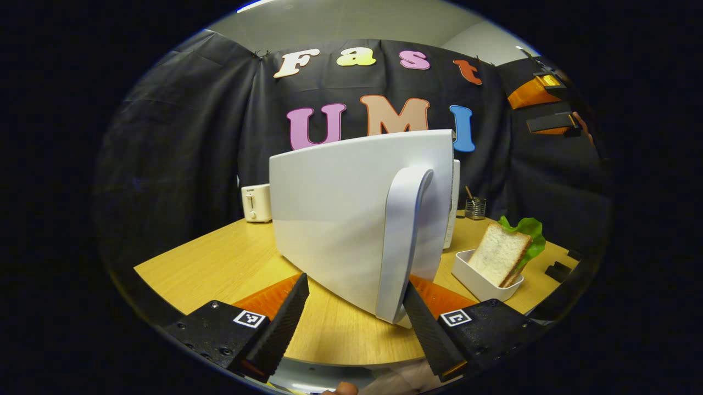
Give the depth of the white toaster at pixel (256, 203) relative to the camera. 62.8 cm
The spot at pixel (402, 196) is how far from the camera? 10.7 cm
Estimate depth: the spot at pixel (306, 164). 21.2 cm
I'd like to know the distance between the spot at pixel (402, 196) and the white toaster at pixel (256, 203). 66.0 cm
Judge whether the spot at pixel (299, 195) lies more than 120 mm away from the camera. Yes
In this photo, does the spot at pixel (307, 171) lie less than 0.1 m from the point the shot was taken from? No
